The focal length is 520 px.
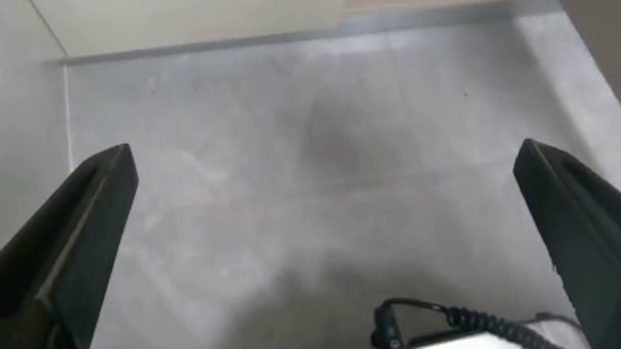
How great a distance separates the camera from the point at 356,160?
82.1cm

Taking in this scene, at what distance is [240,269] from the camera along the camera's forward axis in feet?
2.462

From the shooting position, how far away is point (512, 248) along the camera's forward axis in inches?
32.35

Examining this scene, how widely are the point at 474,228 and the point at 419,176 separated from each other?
4.64 inches

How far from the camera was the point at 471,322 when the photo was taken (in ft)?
1.765

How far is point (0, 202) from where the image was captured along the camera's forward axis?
504mm

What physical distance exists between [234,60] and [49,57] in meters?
0.274

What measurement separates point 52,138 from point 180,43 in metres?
0.215

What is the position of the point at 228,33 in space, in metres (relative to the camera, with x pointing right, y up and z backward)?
(-0.116, 0.196, -0.719)

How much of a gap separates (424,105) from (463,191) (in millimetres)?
155

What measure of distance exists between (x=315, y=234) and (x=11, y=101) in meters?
0.437

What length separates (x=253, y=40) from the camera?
0.807m

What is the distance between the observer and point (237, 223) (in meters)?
0.767

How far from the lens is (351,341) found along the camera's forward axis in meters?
0.752

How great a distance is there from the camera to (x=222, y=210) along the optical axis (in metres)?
0.769

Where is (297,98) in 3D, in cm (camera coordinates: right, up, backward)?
(-2.2, 12.1, -82.9)

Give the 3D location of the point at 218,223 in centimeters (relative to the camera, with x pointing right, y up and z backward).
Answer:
(-13.7, -7.2, -76.3)

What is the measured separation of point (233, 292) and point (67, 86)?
0.387 meters
